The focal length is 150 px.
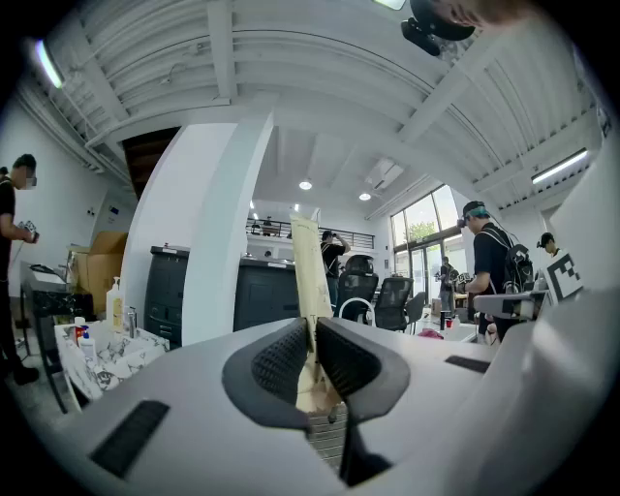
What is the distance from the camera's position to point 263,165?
16.919ft

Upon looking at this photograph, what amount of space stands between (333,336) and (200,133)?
2.027 metres

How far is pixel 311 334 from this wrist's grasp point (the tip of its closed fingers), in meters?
0.018

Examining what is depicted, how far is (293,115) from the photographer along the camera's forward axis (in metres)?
1.070

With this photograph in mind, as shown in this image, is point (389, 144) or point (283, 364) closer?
point (283, 364)

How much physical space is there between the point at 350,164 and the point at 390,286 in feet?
16.071

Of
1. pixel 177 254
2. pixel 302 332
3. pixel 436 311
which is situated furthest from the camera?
pixel 436 311

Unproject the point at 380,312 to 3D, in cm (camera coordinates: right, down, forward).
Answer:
(72.7, 67.3, 134.7)

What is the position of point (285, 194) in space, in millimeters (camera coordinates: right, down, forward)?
(-1036, -2256, 5910)

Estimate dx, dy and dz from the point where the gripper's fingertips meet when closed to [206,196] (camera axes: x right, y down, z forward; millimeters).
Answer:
(-576, -337, 573)

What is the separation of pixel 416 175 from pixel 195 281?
233.48 inches

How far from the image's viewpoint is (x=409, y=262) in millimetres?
5078

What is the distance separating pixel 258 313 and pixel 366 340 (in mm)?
997

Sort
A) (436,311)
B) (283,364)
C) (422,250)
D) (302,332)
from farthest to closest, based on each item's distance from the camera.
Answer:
1. (422,250)
2. (436,311)
3. (302,332)
4. (283,364)

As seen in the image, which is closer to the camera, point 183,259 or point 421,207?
point 183,259

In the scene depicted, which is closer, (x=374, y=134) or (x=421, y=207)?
(x=374, y=134)

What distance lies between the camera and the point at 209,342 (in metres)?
0.060

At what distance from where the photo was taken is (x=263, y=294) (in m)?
0.944

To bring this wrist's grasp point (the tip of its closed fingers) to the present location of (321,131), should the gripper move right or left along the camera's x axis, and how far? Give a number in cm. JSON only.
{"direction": "right", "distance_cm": 10.5}

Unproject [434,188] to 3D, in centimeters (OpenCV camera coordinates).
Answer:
(442.1, -209.9, 402.5)

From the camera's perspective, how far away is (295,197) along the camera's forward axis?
6.024 metres

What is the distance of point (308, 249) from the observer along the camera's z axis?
0.118 m

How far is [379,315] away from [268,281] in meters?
1.156

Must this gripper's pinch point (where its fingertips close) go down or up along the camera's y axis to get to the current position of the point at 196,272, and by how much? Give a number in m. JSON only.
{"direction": "down", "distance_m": 0.071}

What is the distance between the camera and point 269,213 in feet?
20.118

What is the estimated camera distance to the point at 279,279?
1014 millimetres

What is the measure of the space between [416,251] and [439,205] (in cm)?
190.0
